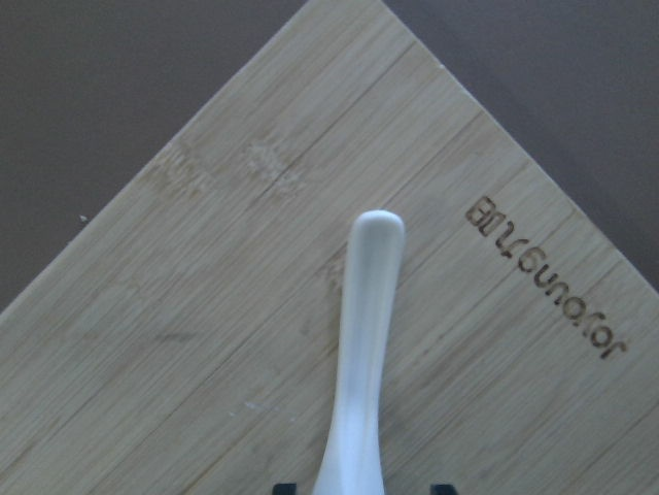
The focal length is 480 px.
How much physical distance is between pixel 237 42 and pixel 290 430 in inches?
5.30

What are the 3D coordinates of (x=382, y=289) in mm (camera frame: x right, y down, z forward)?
(16, 12, 151)

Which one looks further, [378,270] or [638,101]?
[638,101]

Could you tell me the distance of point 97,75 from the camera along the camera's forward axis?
6.67 inches

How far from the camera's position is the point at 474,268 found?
0.511 ft

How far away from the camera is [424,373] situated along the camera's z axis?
0.16m

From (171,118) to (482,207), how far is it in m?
0.11

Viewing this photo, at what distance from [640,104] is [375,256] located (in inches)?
4.43

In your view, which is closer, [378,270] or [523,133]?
[378,270]

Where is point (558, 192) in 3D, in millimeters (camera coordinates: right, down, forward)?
(74, -19, 155)

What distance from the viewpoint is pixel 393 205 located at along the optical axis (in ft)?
0.51

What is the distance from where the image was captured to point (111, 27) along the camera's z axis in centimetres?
16.9

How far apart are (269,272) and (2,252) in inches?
3.95

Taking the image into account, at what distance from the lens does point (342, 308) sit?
0.507ft

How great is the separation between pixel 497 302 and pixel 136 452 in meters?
0.13

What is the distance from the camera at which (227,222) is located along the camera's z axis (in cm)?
15.5

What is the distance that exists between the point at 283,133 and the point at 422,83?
1.86 inches

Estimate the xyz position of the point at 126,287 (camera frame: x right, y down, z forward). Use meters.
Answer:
(-0.066, 0.012, 0.156)

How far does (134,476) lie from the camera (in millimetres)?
160

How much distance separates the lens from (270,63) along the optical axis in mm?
153
